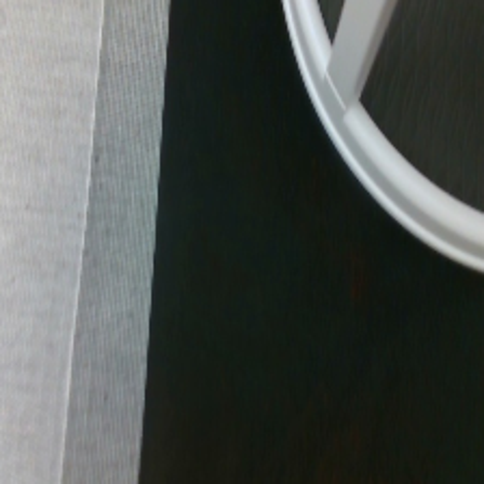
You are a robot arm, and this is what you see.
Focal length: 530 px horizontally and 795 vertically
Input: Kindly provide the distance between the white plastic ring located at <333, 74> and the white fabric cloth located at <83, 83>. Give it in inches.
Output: Around 6.1 inches.
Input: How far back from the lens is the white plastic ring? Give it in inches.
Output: Around 11.7 inches.
